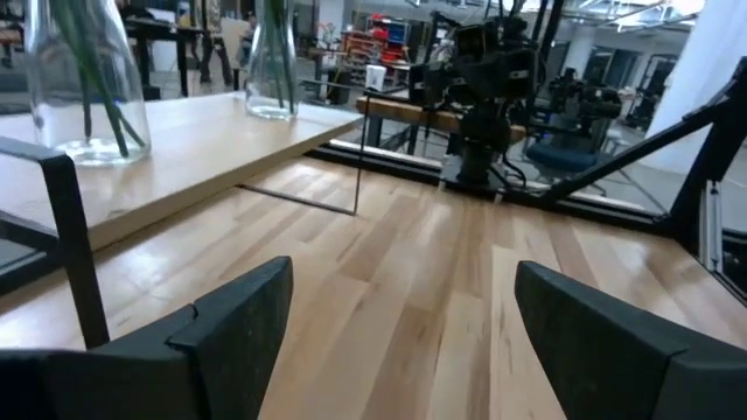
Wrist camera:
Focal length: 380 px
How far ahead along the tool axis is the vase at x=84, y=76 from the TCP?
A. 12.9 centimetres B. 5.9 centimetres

A

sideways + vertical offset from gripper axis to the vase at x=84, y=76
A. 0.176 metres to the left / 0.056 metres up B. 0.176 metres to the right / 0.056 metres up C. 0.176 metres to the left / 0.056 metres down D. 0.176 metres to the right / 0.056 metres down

A

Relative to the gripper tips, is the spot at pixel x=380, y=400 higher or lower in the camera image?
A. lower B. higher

A

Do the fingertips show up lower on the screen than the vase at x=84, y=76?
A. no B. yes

B

